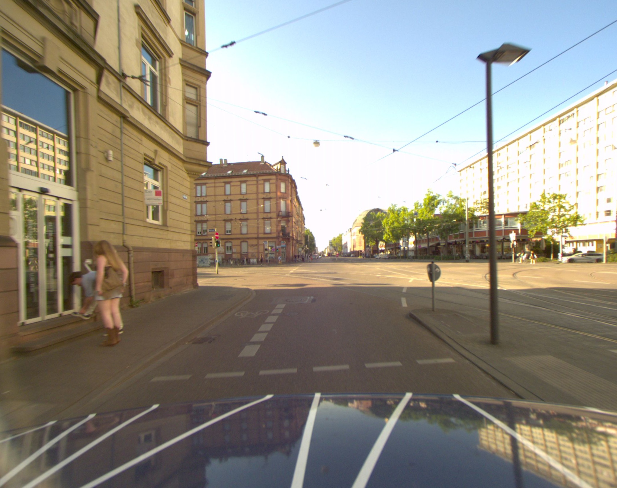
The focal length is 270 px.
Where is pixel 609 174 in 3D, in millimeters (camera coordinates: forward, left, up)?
(57953, -66308, 15181)

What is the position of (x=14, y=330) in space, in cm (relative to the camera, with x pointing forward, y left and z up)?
(427, 455, -134)

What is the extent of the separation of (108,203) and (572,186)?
93.4 m

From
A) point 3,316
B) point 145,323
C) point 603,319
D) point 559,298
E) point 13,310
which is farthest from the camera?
point 559,298

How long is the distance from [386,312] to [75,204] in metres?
7.94

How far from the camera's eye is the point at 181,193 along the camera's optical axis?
11.4 m

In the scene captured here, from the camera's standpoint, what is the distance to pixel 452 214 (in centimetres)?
4957

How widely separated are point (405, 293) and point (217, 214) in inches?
1815

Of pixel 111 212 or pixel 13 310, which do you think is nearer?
pixel 13 310

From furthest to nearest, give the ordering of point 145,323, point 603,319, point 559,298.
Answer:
point 559,298
point 603,319
point 145,323

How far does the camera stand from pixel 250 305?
358 inches

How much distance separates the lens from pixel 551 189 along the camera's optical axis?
7232 centimetres

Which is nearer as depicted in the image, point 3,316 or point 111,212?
point 3,316

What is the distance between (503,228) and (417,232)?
58.0ft

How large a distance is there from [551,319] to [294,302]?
7554 mm

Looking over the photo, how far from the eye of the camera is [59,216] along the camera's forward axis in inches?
213

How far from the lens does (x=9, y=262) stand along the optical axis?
13.6ft

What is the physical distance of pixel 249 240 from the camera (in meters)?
51.0

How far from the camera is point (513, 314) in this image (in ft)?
25.4

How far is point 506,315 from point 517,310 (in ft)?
3.81

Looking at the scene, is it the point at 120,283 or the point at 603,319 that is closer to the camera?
the point at 120,283

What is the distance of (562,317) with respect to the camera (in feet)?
24.2

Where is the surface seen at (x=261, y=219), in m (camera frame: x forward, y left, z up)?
(50.66, 8.69, 4.44)
